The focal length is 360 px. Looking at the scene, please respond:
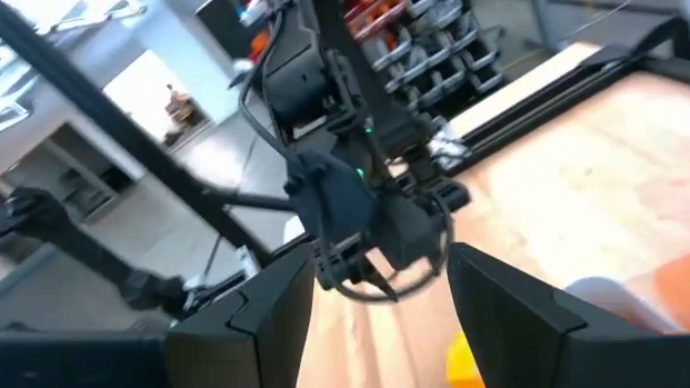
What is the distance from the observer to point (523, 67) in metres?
2.361

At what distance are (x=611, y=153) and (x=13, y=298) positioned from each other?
54.12 inches

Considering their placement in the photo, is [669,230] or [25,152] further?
[25,152]

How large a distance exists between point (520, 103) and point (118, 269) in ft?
2.742

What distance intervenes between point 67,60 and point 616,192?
0.757 m

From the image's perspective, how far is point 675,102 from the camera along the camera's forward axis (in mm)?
482

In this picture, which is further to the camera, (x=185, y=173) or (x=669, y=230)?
(x=185, y=173)

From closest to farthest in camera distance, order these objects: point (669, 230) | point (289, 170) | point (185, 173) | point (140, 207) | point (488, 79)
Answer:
point (289, 170) < point (669, 230) < point (185, 173) < point (488, 79) < point (140, 207)

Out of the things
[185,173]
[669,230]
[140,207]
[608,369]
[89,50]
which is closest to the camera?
[608,369]

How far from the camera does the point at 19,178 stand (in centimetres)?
454.5

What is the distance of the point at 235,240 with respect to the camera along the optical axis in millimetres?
674

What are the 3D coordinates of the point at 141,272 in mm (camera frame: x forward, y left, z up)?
(742, 423, -164)

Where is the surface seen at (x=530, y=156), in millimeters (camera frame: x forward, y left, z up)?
(569, -295, 60)

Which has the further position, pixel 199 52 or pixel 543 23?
pixel 199 52

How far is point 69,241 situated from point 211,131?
16.146 ft

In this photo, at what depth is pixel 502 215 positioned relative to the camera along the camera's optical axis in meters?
0.517

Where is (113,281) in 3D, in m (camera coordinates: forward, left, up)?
(0.708, 0.460, -0.175)

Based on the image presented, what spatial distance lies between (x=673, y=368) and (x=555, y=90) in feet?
2.279

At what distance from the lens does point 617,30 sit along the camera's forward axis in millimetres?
2127

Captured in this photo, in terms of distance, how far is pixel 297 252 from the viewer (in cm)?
9.7

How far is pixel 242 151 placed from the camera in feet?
14.933

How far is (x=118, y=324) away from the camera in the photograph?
1092mm

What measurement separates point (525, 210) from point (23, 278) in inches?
48.32
